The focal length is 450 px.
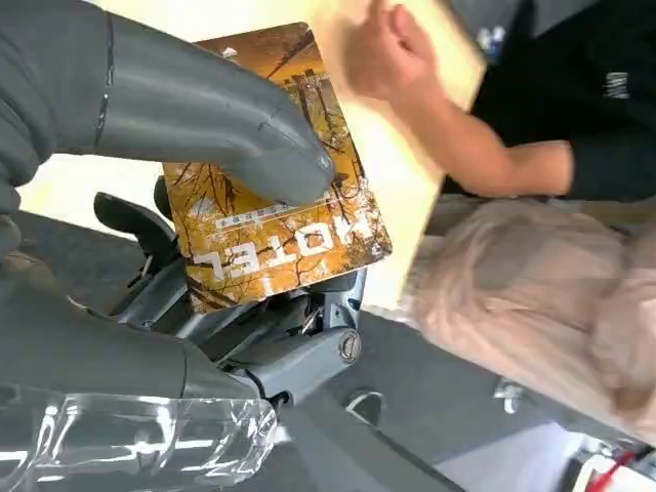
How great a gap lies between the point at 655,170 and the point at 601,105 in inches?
4.87

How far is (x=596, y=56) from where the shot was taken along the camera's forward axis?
650 millimetres

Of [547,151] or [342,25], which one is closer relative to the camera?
[342,25]

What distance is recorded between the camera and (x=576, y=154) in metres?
0.590

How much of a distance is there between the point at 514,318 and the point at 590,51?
41.4cm

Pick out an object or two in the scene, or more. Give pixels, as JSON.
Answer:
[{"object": "card", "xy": [276, 240]}]

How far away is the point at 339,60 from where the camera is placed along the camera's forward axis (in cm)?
43.0

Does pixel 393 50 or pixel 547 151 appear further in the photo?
pixel 547 151

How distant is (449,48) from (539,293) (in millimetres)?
394

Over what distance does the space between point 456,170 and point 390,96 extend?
6.71 inches

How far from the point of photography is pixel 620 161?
0.591 metres

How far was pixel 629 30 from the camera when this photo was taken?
0.628 m

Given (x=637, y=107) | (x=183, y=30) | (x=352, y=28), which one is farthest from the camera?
(x=637, y=107)

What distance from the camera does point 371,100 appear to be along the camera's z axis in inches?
18.77

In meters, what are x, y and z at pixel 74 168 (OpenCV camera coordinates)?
(-0.164, -0.050, 0.283)

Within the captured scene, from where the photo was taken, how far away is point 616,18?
2.097 ft

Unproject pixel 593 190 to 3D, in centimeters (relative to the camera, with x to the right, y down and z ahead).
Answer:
(36.5, -7.7, 60.9)

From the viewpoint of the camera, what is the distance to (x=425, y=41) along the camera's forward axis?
1.341 feet
